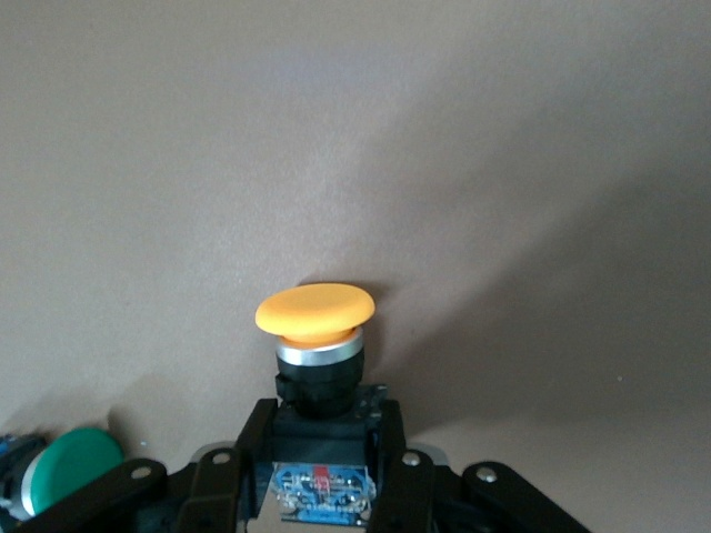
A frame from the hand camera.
In the real scene, the spot at pixel (79, 269) and the spot at pixel (668, 33) are separated by twenty-three centimetres, point to point.
Between the spot at pixel (668, 33) and the spot at pixel (152, 332), the lens is nearest to the spot at pixel (668, 33).
The camera sees the spot at pixel (80, 465) at a depth of seventeen centimetres.
From where the picture was taken, the spot at pixel (79, 269) is about eighteen centimetres away.
The camera is separated from the spot at pixel (379, 132) by fifteen centimetres.
